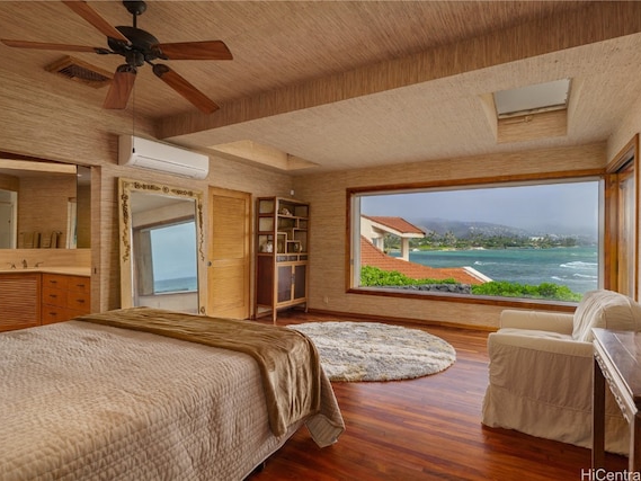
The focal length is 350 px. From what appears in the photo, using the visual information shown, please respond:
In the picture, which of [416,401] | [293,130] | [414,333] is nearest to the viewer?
[416,401]

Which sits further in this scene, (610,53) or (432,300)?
(432,300)

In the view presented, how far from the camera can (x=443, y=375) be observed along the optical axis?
3.20 metres

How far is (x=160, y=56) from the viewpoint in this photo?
2025 millimetres

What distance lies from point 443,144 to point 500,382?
291 centimetres

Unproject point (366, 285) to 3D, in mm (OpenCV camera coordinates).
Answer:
(784, 772, 6054)

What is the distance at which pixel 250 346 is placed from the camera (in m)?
1.80

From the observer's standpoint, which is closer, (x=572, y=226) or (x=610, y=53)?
(x=610, y=53)

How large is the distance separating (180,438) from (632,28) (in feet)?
9.79

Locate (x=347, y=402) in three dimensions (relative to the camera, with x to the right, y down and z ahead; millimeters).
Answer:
(200, 1220, 2657)

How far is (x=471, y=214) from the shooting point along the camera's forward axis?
5537 millimetres

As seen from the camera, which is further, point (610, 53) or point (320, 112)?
point (320, 112)

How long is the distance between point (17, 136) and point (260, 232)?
3.20 meters

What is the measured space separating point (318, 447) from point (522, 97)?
142 inches

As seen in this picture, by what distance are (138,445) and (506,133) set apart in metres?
4.58

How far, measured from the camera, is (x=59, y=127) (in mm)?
3192

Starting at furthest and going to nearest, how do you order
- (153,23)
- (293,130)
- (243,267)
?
(243,267), (293,130), (153,23)

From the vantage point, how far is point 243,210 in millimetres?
5413

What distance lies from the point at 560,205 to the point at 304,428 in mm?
4487

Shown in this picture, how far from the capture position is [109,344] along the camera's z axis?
1869 mm

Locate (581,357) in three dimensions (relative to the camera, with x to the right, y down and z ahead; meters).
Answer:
(1.56, 0.70, 2.14)

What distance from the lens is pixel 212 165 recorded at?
4.78 m

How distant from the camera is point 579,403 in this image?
84.5 inches
